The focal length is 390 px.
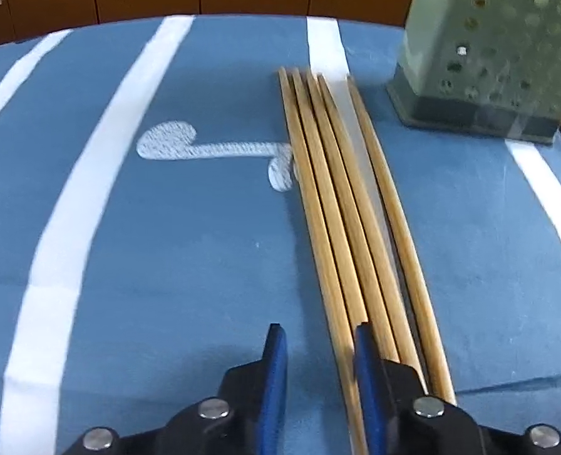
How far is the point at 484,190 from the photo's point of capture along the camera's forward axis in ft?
0.634

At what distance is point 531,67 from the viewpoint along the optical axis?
0.186 meters

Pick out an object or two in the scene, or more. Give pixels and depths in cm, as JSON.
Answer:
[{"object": "green perforated utensil holder", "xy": [504, 35], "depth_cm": 17.0}]

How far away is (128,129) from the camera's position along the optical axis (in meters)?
0.211

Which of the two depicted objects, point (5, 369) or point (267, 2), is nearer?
point (5, 369)

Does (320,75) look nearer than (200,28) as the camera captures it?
Yes

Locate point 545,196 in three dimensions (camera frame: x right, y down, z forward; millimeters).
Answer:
(162, -21, 195)

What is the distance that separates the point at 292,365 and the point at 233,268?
0.047 meters

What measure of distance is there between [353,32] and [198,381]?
0.315 meters

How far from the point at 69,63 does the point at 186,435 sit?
12.32 inches

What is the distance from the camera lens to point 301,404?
12.1 centimetres

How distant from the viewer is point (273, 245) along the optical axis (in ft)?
0.533

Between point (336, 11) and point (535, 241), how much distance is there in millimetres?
1324

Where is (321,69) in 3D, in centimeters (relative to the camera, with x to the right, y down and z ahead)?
(2.8, -11.7, 26.4)

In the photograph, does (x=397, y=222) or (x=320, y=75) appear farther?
(x=320, y=75)

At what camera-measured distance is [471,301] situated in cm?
14.9

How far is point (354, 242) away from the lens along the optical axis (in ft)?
0.530

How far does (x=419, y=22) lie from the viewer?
0.645 feet
